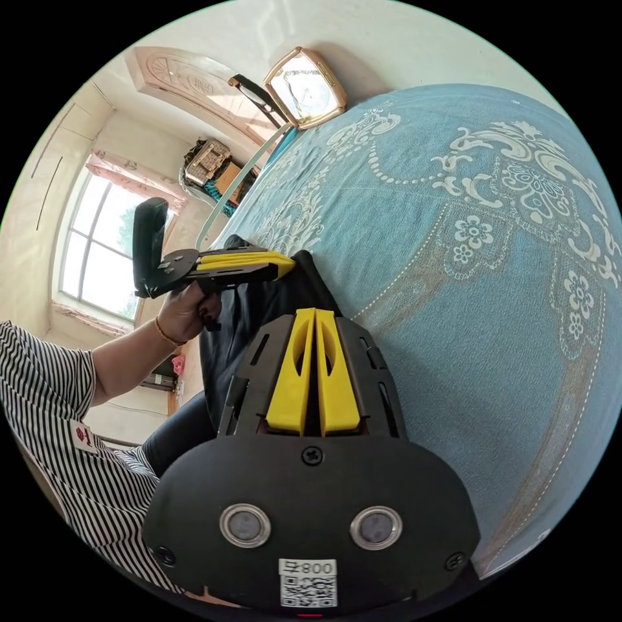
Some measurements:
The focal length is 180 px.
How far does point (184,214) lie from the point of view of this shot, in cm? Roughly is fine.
237 centimeters from the camera.
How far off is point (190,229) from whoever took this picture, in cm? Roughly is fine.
The camera is 258 centimeters from point (190,229).
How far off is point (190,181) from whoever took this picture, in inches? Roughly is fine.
Roughly 66 inches from the viewpoint.
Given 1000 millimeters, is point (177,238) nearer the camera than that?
no
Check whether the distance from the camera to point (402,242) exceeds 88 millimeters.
yes
